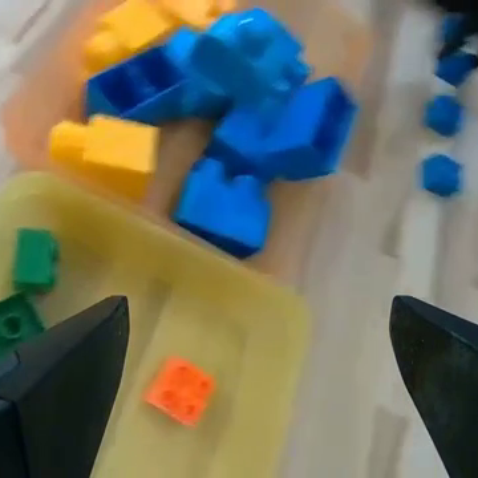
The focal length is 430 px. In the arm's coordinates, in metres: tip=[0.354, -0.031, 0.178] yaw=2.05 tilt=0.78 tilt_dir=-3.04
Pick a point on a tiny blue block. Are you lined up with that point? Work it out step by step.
Tiny blue block: at (223, 207)
Where the gripper would land if lowered straight down: (138, 373)
Error right in the picture ≈ 0.046 m
Error up in the picture ≈ 0.109 m
Picture right, in the arm's axes = (cos(yaw), sin(yaw)) = (cos(2.05), sin(2.05)) = (-0.461, 0.887)
Picture up, in the arm's axes = (-sin(yaw), cos(yaw)) = (-0.887, -0.461)
Move = error right × picture right + error up × picture up = 0.046 × (-0.461, 0.887) + 0.109 × (-0.887, -0.461) = (-0.118, -0.009) m
New position = tip + move = (0.354, -0.031) + (-0.118, -0.009) = (0.236, -0.040) m
Distance to move = √((-0.118)² + (-0.009)²) = 0.118 m
Lined up (within 0.02 m)? 0.118 ≥ 0.02, so no
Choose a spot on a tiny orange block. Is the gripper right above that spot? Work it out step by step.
Tiny orange block: at (178, 393)
Where the gripper would land if lowered straight down: (138, 373)
Error right in the picture ≈ 0.023 m
Error up in the picture ≈ -0.013 m
Picture right, in the arm's axes = (cos(yaw), sin(yaw)) = (cos(2.05), sin(2.05)) = (-0.461, 0.887)
Picture up, in the arm's axes = (-sin(yaw), cos(yaw)) = (-0.887, -0.461)
Move = error right × picture right + error up × picture up = 0.023 × (-0.461, 0.887) + (-0.013) × (-0.887, -0.461) = (0.001, 0.026) m
New position = tip + move = (0.354, -0.031) + (0.001, 0.026) = (0.355, -0.005) m
Distance to move = √(0.001² + 0.026²) = 0.026 m
Lined up (within 0.02 m)? 0.026 ≥ 0.02, so no
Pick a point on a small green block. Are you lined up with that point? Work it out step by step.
Small green block: at (7, 323)
Where the gripper would land if lowered straight down: (138, 373)
Error right in the picture ≈ -0.078 m
Error up in the picture ≈ 0.023 m
Picture right, in the arm's axes = (cos(yaw), sin(yaw)) = (cos(2.05), sin(2.05)) = (-0.461, 0.887)
Picture up, in the arm's axes = (-sin(yaw), cos(yaw)) = (-0.887, -0.461)
Move = error right × picture right + error up × picture up = -0.078 × (-0.461, 0.887) + 0.023 × (-0.887, -0.461) = (0.016, -0.080) m
New position = tip + move = (0.354, -0.031) + (0.016, -0.080) = (0.370, -0.111) m
Distance to move = √(0.016² + (-0.080)²) = 0.082 m
Lined up (within 0.02 m)? 0.082 ≥ 0.02, so no
